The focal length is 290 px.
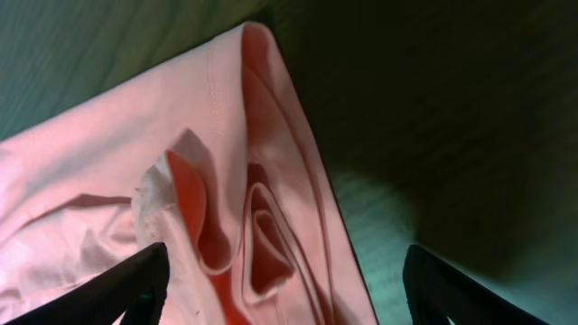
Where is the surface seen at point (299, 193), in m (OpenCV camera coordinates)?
(0.005, 0.014, 0.122)

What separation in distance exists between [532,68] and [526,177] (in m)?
0.033

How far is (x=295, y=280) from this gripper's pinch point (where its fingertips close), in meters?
0.031

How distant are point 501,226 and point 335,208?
55mm

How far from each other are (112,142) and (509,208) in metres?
0.191

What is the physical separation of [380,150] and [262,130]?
0.048 m

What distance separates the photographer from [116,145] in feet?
0.552

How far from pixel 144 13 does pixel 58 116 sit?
0.346 feet

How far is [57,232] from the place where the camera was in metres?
0.195

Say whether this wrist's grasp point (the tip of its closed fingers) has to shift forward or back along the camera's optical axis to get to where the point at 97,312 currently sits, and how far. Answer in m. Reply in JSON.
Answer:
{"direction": "back", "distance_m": 0.033}

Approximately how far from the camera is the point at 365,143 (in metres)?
0.110

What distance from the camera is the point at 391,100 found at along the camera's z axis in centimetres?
10.4

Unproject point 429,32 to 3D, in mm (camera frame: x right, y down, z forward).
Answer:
(47, -42, 96)

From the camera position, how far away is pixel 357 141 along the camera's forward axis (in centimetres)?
11.1

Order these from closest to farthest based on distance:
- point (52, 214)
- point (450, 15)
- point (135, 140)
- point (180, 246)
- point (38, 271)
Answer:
point (450, 15), point (180, 246), point (135, 140), point (52, 214), point (38, 271)

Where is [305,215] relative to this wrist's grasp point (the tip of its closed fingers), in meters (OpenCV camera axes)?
(0.008, -0.012, 0.027)

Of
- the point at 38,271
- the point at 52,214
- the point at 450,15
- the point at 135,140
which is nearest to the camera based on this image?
the point at 450,15

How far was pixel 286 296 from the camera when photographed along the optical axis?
122 mm

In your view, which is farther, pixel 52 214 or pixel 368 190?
pixel 52 214

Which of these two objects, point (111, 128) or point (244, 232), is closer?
point (244, 232)

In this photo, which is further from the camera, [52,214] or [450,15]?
[52,214]

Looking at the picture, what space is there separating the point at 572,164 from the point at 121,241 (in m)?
0.199

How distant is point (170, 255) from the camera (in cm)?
11.7

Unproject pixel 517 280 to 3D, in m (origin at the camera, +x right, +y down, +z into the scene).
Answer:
(0.075, 0.038, 0.093)

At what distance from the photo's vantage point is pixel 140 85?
156 mm

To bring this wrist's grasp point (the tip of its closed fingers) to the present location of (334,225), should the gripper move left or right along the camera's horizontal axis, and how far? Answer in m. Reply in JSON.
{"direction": "right", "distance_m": 0.020}

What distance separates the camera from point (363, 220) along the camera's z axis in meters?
0.114
